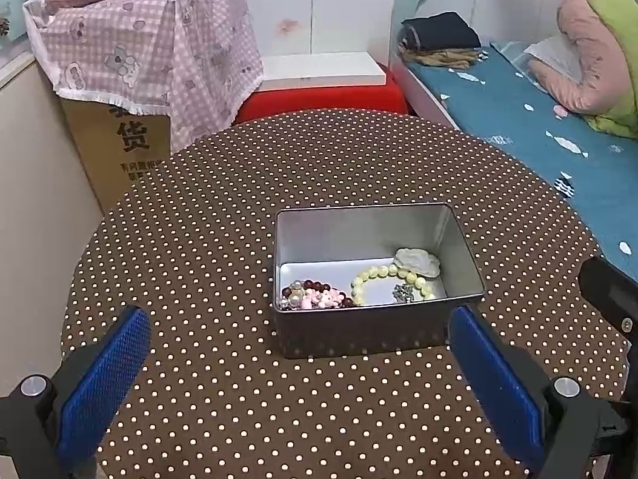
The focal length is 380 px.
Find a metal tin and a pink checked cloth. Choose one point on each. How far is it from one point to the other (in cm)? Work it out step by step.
Metal tin: at (323, 245), depth ~ 32.5 cm
Pink checked cloth: at (165, 42), depth ~ 85.7 cm
Difference across the image ~ 58.6 cm
Depth difference = 85.7 - 32.5 = 53.2 cm
Total distance = sqrt(difference across the image**2 + depth difference**2) = sqrt(58.6**2 + 53.2**2) = 79.1 cm
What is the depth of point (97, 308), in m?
0.30
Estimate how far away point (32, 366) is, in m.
0.73
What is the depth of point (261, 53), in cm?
166.7
